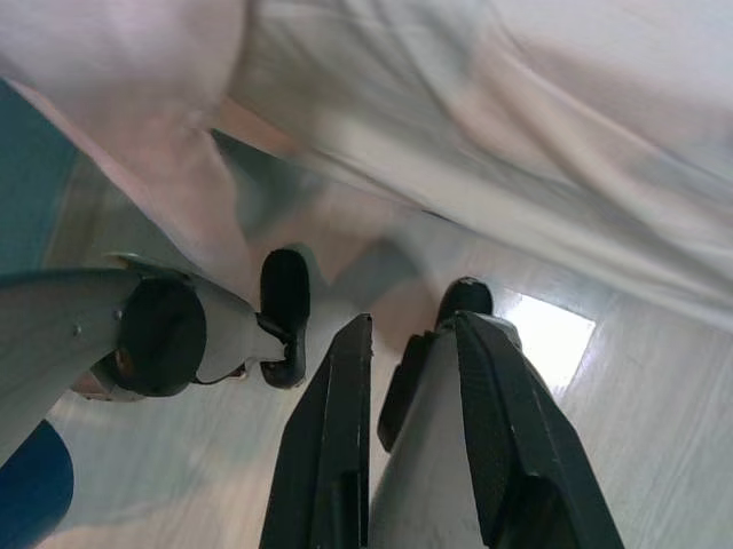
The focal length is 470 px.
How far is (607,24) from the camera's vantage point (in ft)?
0.465

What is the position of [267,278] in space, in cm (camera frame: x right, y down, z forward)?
(-14.5, 1.7, 66.3)

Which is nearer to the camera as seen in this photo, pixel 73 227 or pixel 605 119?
pixel 605 119

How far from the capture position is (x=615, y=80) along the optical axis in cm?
14.8

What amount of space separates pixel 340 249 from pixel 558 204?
439mm

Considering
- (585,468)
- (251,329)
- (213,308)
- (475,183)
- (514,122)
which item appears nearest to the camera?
(585,468)

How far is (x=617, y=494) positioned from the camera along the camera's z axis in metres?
0.618

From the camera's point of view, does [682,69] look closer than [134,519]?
Yes

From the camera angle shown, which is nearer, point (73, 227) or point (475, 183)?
point (475, 183)

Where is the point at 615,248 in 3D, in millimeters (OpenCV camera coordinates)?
(124, -9, 231)

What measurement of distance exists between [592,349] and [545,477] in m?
0.619

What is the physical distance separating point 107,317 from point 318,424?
247 millimetres

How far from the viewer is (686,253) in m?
0.215

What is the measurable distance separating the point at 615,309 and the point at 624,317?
1.6cm

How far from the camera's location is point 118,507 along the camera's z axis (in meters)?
0.725

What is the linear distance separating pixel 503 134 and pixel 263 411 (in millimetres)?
617

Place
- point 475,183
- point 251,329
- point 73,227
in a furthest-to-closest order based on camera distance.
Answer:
point 73,227 > point 251,329 > point 475,183

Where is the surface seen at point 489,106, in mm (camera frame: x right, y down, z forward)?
(46, -60, 174)

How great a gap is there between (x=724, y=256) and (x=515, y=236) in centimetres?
9.5

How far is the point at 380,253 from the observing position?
2.074 ft

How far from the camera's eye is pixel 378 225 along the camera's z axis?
62.6 cm

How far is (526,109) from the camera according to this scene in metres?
0.167

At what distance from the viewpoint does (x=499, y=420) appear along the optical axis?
74mm
